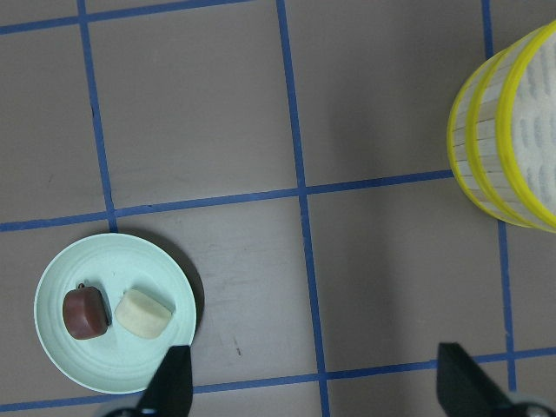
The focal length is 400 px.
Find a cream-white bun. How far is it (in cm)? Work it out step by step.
Pixel: (145, 314)
Opposite edges: (119, 302), (165, 329)
Apparent size = √((165 - 119)² + (329 - 302)²) = 53 px
Real size ≈ 6.3 cm
Depth = focal length · real size / apparent size = 400 · 6.3 / 53 = 47.5 cm
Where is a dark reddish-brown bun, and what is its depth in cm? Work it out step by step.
Pixel: (85, 314)
Opposite edges: (78, 288), (90, 338)
Apparent size = √((90 - 78)² + (338 - 288)²) = 51 px
Real size ≈ 6.1 cm
Depth = focal length · real size / apparent size = 400 · 6.1 / 51 = 47.8 cm
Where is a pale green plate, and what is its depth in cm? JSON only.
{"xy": [88, 369], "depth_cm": 51.0}
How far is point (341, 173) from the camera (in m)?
0.50
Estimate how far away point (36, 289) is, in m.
0.52
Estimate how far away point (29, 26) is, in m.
0.49
